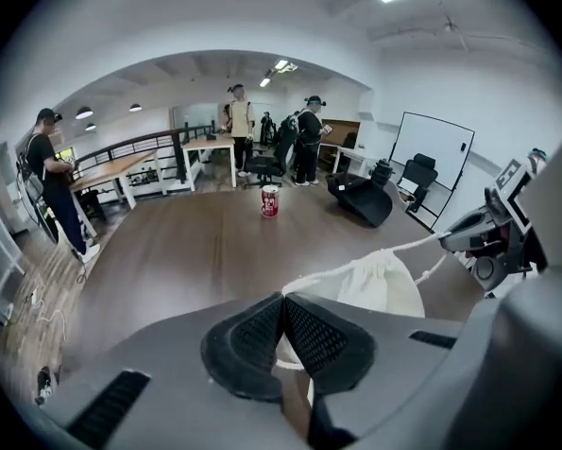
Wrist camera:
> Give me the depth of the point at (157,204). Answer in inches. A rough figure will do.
Estimated at 17 inches.
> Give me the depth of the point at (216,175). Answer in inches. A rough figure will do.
Estimated at 105 inches.
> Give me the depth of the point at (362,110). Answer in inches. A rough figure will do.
Estimated at 88 inches.
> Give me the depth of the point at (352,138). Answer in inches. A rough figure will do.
Estimated at 115 inches.
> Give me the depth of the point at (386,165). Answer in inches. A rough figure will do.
Estimated at 21 inches.
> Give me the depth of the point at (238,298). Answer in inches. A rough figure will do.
Estimated at 9 inches.
